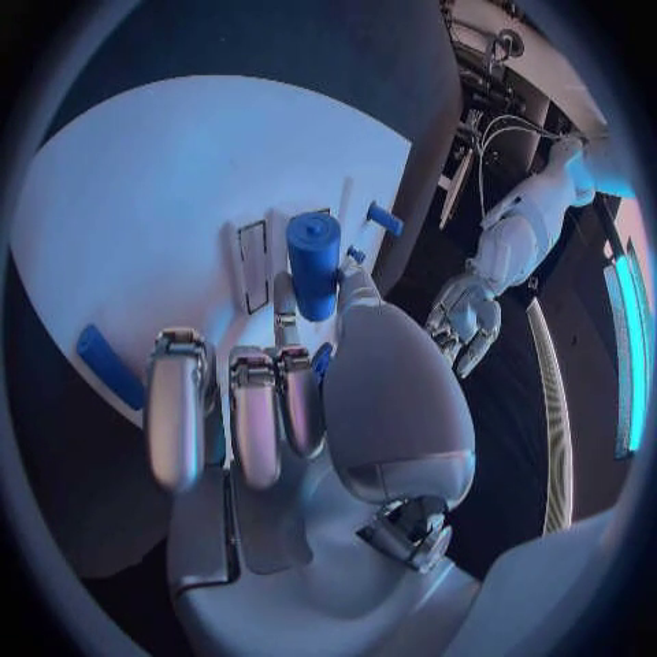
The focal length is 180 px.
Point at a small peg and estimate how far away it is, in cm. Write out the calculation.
Pixel: (385, 218)
Edges: (368, 209), (401, 231)
Size in the image = √((401 - 368)² + (231 - 209)²) = 40 px
True size ≈ 4.5 cm
Distance = focal length × true size / size in the image = 180 × 4.5 / 40 = 20.2 cm
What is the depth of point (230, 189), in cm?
8.2
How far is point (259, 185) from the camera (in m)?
0.094
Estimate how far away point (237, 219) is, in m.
0.095
